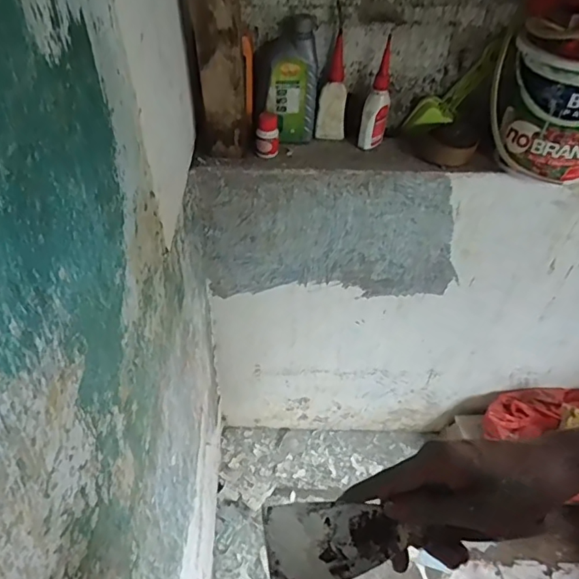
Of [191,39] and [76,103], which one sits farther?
[191,39]

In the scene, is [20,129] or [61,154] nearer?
[20,129]

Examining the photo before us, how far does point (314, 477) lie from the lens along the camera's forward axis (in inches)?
58.24

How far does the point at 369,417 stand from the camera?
1.528 meters

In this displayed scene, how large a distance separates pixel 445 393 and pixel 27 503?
127.1 centimetres

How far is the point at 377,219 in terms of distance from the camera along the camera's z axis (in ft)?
3.324

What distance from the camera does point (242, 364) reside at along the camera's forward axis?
1.334 m

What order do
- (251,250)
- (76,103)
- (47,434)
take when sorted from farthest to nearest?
(251,250)
(76,103)
(47,434)

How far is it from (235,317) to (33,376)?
86.2cm

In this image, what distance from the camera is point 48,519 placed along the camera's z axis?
1.206 feet

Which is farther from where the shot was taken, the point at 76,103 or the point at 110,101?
the point at 110,101

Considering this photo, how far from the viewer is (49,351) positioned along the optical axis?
1.211ft

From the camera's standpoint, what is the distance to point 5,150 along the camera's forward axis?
1.034 ft

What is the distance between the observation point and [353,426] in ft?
5.086

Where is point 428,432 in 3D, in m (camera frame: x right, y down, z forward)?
(0.422, 0.441, 1.565)

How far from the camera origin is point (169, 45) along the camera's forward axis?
2.343ft

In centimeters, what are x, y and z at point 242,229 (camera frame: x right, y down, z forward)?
(-9.6, -12.0, 102.7)

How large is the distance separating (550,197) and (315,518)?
86.5 centimetres

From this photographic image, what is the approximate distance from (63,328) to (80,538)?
0.192 m

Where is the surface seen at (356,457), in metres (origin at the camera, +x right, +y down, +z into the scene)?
(0.201, 0.507, 1.523)

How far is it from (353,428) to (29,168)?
53.75 inches

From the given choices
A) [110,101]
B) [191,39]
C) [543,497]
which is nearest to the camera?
[543,497]

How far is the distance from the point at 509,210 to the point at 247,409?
876 mm
